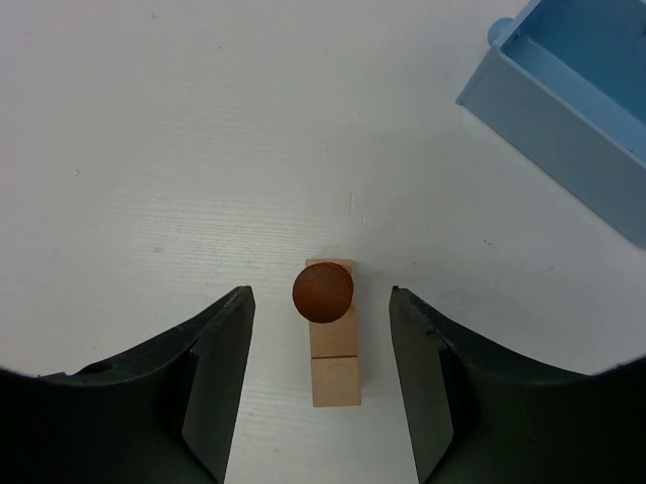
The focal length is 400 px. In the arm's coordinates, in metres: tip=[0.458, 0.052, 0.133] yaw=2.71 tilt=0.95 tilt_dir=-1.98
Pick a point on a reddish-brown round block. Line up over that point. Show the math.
Reddish-brown round block: at (324, 287)
Where the gripper would land: (323, 292)
Gap right in the picture ≈ 0.000 m
Gap up in the picture ≈ 0.001 m
Picture right, in the arm's axes = (cos(yaw), sin(yaw)) = (cos(2.71), sin(2.71)) = (-0.908, 0.418)
Picture up, in the arm's axes = (-sin(yaw), cos(yaw)) = (-0.418, -0.908)
Move = gap right × picture right + gap up × picture up = 0.000 × (-0.908, 0.418) + 0.001 × (-0.418, -0.908) = (0.000, -0.001) m
New position = tip + move = (0.458, 0.052) + (0.000, -0.001) = (0.458, 0.051) m
Length of the move = √(0.000² + (-0.001)²) = 0.001 m
Lined up already (within 0.02 m)? 0.001 < 0.02, so yes
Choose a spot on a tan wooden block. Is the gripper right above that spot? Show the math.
Tan wooden block: at (335, 375)
Where the gripper would land: (323, 292)
Gap right in the picture ≈ 0.006 m
Gap up in the picture ≈ -0.053 m
Picture right, in the arm's axes = (cos(yaw), sin(yaw)) = (cos(2.71), sin(2.71)) = (-0.908, 0.418)
Picture up, in the arm's axes = (-sin(yaw), cos(yaw)) = (-0.418, -0.908)
Move = gap right × picture right + gap up × picture up = 0.006 × (-0.908, 0.418) + (-0.053) × (-0.418, -0.908) = (0.017, 0.051) m
New position = tip + move = (0.458, 0.052) + (0.017, 0.051) = (0.475, 0.103) m
Length of the move = √(0.017² + 0.051²) = 0.054 m
Lined up (within 0.02 m)? 0.054 ≥ 0.02, so no
